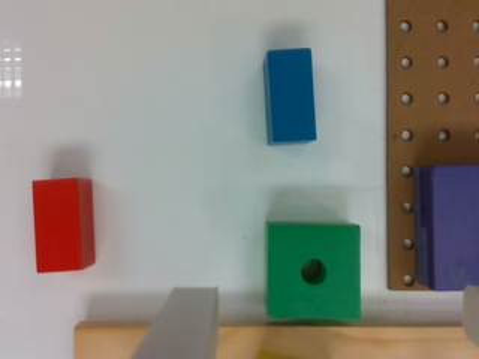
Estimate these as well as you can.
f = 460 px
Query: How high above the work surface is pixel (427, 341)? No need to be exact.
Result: roughly 17 millimetres
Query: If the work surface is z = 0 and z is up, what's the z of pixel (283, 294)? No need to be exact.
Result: roughly 29 millimetres
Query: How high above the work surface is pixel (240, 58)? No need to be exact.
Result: roughly 0 millimetres
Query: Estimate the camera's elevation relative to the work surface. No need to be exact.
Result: roughly 324 millimetres
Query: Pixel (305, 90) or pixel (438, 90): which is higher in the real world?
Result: pixel (305, 90)
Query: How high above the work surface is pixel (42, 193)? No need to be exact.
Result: roughly 27 millimetres
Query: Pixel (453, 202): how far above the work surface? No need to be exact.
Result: roughly 32 millimetres
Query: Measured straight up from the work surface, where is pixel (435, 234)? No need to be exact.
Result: roughly 31 millimetres
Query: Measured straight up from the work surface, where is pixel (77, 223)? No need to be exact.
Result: roughly 27 millimetres
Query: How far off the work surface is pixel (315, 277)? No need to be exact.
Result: roughly 20 millimetres
